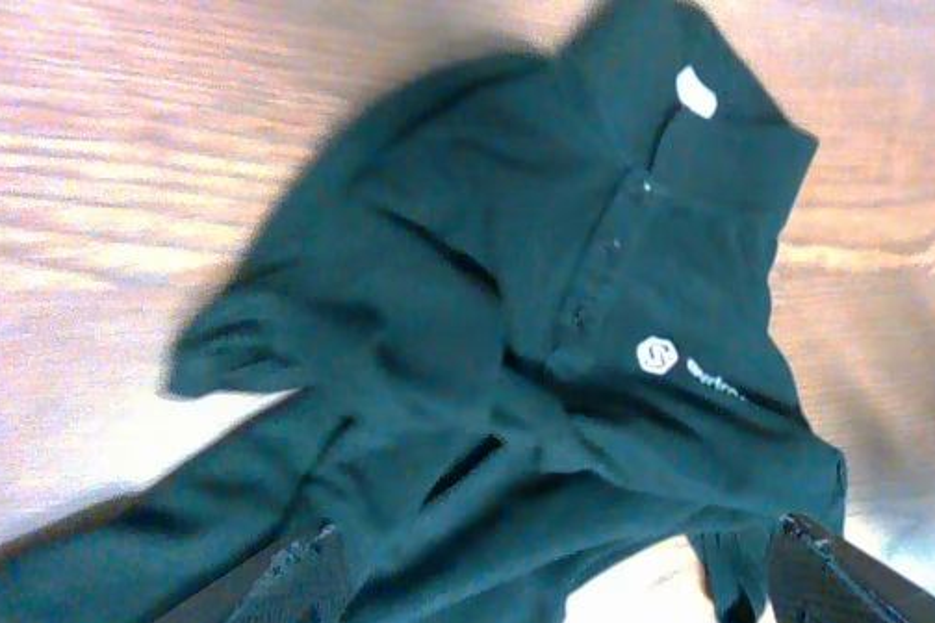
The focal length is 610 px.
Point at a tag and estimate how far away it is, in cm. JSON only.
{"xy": [696, 95], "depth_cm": 38.0}
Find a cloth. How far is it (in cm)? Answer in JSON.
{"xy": [494, 293], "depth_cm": 31.4}
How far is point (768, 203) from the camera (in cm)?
38.9
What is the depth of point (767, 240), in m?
0.39
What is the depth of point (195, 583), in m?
0.27
